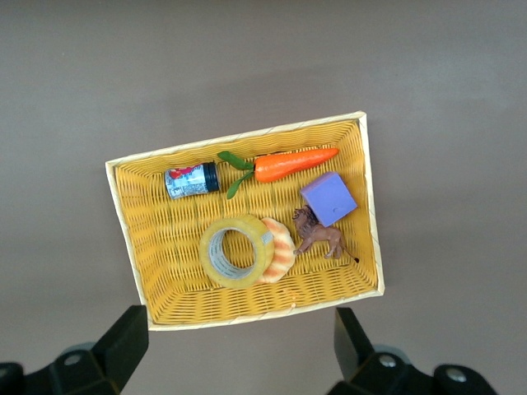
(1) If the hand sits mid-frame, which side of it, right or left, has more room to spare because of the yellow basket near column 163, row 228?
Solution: right
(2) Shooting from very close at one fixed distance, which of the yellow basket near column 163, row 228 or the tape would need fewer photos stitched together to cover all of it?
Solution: the tape
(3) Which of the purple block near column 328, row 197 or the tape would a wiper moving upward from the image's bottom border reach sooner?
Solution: the tape
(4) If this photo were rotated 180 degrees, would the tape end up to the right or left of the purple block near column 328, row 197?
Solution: right
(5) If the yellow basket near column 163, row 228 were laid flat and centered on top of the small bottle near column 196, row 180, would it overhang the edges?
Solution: yes
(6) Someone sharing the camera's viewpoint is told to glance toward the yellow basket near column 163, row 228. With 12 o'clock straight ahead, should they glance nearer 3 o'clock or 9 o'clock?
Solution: 9 o'clock
